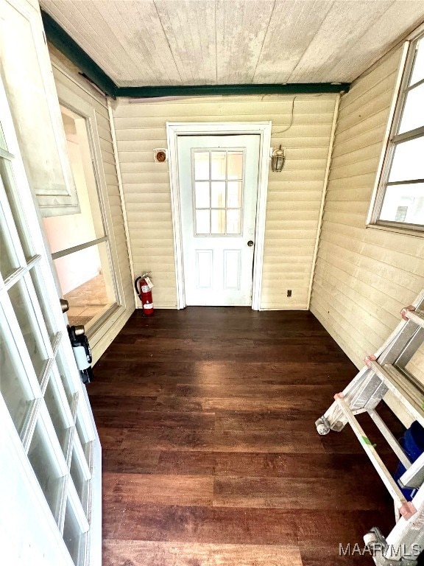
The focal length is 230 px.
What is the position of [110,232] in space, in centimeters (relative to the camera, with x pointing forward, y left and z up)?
(244, 107, 53)

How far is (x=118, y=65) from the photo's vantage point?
191cm

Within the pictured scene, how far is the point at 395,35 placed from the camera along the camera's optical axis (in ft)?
5.06

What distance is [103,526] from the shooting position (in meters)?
1.06

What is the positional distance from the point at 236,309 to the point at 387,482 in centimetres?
218

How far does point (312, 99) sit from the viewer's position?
2.29 m

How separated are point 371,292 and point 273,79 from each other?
2071mm

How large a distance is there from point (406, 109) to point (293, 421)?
2.26 meters

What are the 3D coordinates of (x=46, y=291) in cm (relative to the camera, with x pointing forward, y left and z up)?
(93, 66, -3)

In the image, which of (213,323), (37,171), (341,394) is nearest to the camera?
(37,171)

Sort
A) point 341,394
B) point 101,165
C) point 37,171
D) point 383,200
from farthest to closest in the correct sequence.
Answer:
point 101,165
point 383,200
point 341,394
point 37,171

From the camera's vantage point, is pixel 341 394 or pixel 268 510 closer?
pixel 268 510

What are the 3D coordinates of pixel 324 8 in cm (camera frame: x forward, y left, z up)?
(134, -64, 157)

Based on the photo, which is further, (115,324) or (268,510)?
(115,324)

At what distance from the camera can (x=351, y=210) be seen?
2.11 metres

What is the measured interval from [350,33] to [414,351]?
202 centimetres

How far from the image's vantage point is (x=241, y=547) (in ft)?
3.27

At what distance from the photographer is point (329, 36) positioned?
5.13ft

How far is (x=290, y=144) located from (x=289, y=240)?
101 centimetres

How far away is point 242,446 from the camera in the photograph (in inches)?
54.3

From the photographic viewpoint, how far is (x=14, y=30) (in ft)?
3.23

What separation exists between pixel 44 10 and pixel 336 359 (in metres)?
3.19

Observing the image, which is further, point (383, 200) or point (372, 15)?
point (383, 200)
